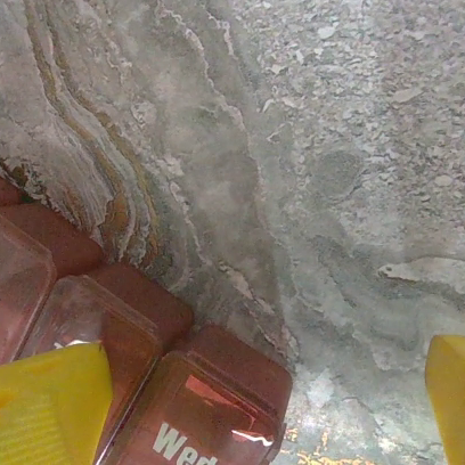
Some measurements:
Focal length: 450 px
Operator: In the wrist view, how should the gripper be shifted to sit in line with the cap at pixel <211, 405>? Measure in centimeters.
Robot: left: 1.1 cm; down: 0.3 cm
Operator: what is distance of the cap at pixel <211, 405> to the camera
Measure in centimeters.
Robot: 8.7 cm
